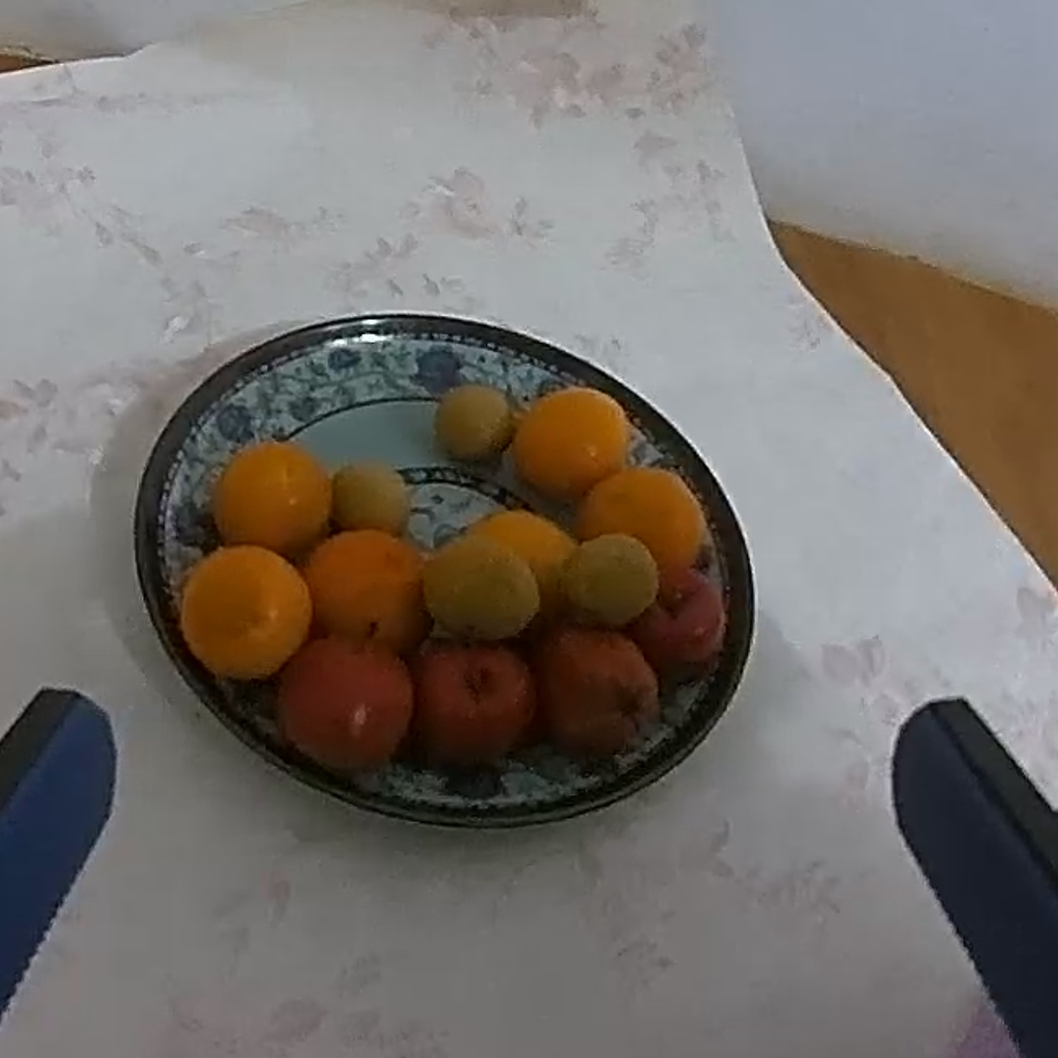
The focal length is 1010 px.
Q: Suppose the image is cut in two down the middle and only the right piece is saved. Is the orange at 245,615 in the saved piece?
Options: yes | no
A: no
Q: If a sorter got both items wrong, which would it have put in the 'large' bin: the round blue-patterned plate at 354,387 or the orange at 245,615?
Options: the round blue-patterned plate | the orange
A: the orange
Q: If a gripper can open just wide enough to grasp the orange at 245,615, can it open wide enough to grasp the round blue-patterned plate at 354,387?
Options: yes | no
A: no
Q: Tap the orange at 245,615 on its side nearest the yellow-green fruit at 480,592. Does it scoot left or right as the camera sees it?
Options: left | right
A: left
